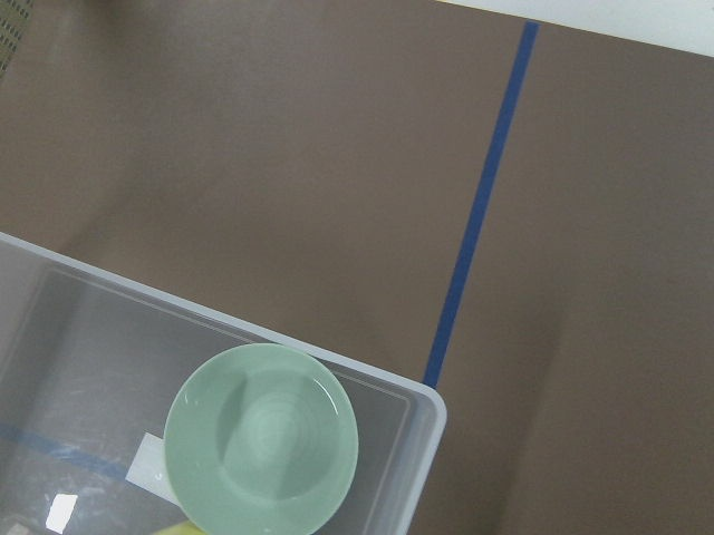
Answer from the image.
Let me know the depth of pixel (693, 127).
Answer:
14.3 inches
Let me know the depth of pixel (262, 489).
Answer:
13.7 inches
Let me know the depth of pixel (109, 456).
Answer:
14.3 inches
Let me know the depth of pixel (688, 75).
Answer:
14.6 inches
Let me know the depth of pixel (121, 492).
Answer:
14.1 inches
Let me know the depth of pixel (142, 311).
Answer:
14.9 inches
